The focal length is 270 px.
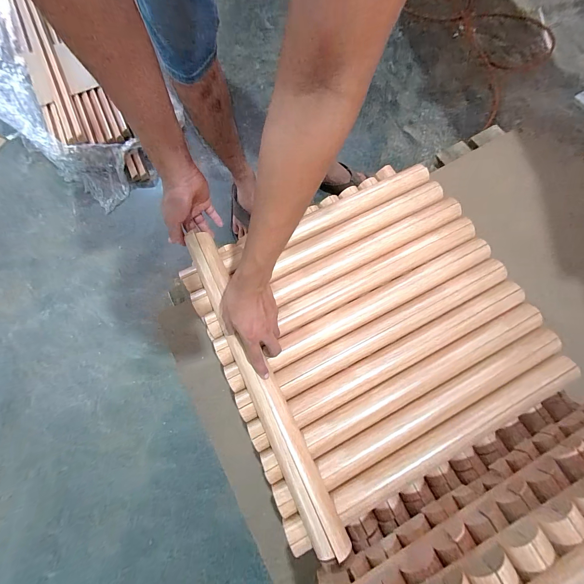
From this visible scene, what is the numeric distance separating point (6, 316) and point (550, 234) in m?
1.418

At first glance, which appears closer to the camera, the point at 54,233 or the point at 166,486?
the point at 166,486

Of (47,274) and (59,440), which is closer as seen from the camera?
(59,440)

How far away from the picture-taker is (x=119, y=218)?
0.836 m

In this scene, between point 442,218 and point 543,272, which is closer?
point 442,218

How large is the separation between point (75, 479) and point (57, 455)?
2.78 inches

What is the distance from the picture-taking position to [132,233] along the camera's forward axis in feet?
2.695

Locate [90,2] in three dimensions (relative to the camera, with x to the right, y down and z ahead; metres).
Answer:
(-0.180, -0.259, 0.244)

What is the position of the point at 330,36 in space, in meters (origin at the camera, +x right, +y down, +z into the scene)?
(0.025, -0.165, 0.176)

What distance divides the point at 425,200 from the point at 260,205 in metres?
0.420

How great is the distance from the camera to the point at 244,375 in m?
0.450

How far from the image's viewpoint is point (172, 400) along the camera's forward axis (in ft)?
2.227

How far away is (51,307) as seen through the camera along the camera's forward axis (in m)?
0.759

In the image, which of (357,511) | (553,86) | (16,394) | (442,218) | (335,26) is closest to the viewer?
(335,26)

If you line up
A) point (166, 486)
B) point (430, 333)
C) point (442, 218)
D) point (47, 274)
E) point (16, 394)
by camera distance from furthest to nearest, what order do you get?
point (47, 274) → point (16, 394) → point (166, 486) → point (442, 218) → point (430, 333)

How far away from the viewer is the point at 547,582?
0.953 feet

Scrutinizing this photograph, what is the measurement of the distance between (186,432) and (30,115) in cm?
109.6

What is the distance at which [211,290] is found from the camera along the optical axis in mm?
494

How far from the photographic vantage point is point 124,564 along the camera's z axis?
1.872 feet

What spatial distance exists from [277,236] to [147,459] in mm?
646

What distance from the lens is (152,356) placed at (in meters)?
0.717

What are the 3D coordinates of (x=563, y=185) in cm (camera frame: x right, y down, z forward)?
(68.3, -26.8, 68.5)

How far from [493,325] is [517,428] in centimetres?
17.7
